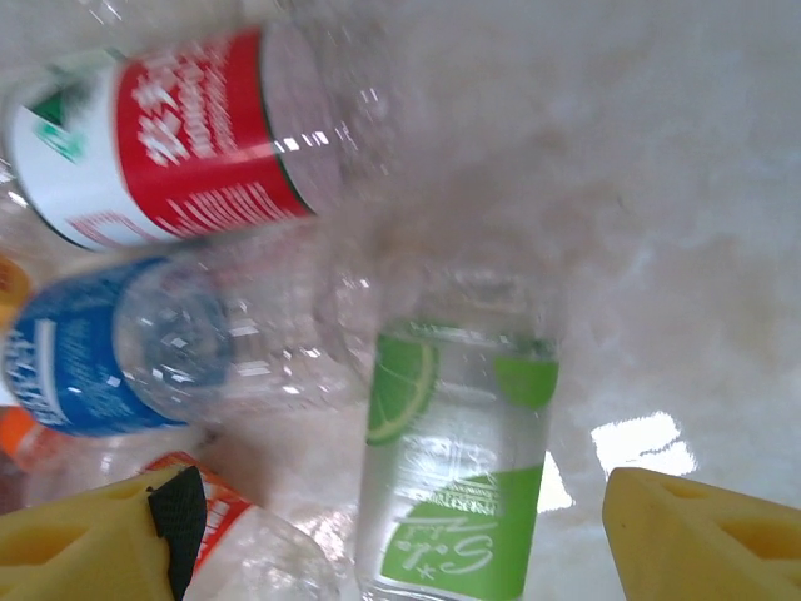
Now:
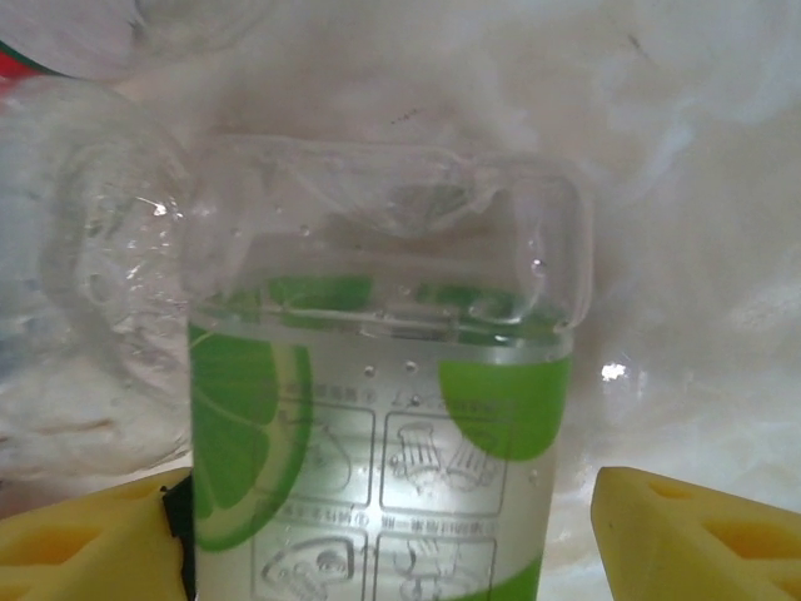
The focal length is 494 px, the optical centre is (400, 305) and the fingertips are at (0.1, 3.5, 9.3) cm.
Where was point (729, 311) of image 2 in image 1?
[680, 363]
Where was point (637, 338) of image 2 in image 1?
[624, 375]
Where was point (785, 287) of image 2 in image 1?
[716, 350]
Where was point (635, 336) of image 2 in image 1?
[622, 374]
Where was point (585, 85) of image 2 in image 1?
[589, 223]
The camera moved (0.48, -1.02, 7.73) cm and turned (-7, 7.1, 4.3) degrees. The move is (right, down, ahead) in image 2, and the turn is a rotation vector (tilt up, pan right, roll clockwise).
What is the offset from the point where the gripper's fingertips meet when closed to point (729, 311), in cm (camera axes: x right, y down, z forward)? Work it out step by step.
Same point in image 1: (680, 363)
Lens distortion: small
Without the rotation = (680, 363) rotated by (7, -7.1, -4.3) degrees = (604, 283)
Shift in x = 604 - 729 = -125 px
Pixels from centre = 604 - 400 = 204 px
Depth = (focal length × move right - pixels from centre × move ahead) / shift = (494 × 0.48 - 204 × 7.73) / (-125) = (237.12 - 1576.92) / (-125) = -1339.8 / (-125) = 10.7 cm
Right of the camera = (x - centre x) × depth / focal length = (729 - 400) × 10.7 / 494 = 7.1 cm
Down from the camera = (y - centre y) × depth / focal length = (311 - 305) × 10.7 / 494 = 0.1 cm
From the fingertips = (right, down, depth) - fingertips = (7.1, 0.1, 10.7) - (0.1, 3.5, 9.3) = (7.0, -3.4, 1.4) cm
Would the fingertips close on that exact spot? no
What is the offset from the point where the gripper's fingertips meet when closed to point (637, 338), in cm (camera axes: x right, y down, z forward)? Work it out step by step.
Same point in image 1: (624, 375)
Lens distortion: small
Without the rotation = (624, 375) rotated by (7, -7.1, -4.3) degrees = (555, 299)
Shift in x = 555 - 637 = -82 px
Pixels from centre = 555 - 400 = 155 px
Depth = (focal length × move right - pixels from centre × move ahead) / shift = (494 × 0.48 - 155 × 7.73) / (-82) = (237.12 - 1198.15) / (-82) = -961.03 / (-82) = 11.7 cm
Right of the camera = (x - centre x) × depth / focal length = (637 - 400) × 11.7 / 494 = 5.6 cm
Down from the camera = (y - centre y) × depth / focal length = (338 - 305) × 11.7 / 494 = 0.8 cm
From the fingertips = (right, down, depth) - fingertips = (5.6, 0.8, 11.7) - (0.1, 3.5, 9.3) = (5.5, -2.7, 2.4) cm
Would the fingertips close on that exact spot? no
